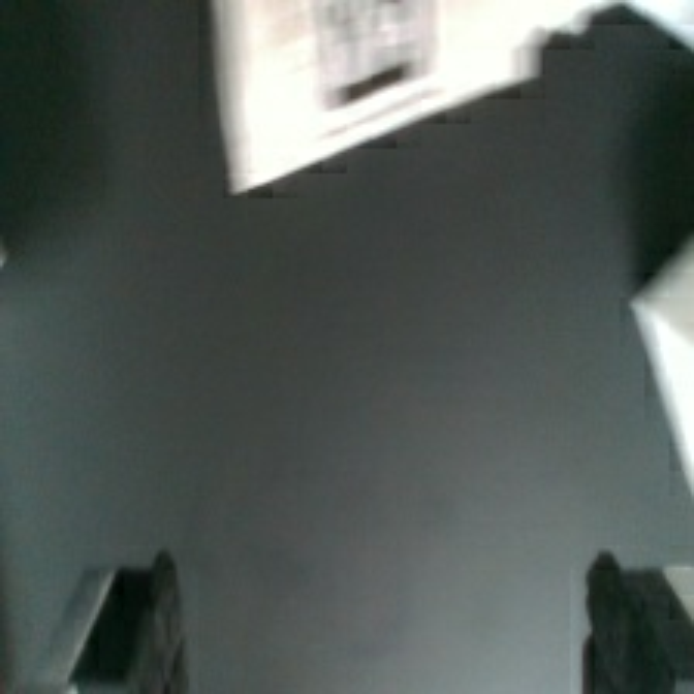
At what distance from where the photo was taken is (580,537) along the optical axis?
0.161m

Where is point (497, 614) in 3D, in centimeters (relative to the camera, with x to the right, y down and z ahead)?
(4.9, 5.2, 16.6)

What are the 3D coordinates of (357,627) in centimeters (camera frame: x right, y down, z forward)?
(0.2, 5.5, 16.9)

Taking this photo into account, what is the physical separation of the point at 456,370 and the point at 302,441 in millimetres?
51

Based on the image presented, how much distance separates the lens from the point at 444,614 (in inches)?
6.57

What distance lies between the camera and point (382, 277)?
15.0 centimetres

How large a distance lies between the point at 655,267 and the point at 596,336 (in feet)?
0.065

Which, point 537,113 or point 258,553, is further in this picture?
point 258,553

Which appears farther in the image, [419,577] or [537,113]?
[419,577]

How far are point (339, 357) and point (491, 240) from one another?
5.1 cm

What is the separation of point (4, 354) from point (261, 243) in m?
0.087

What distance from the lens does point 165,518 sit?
0.540 feet

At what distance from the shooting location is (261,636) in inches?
6.70

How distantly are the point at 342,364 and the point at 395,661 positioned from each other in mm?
63

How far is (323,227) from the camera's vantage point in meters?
0.149

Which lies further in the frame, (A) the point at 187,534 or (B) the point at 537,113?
(A) the point at 187,534

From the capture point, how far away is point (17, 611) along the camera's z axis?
0.562 ft

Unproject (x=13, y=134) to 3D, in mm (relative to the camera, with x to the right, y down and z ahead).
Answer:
(-102, -35, 147)

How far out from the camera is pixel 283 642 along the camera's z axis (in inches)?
6.70

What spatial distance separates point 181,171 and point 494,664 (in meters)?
0.137

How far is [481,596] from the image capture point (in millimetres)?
165
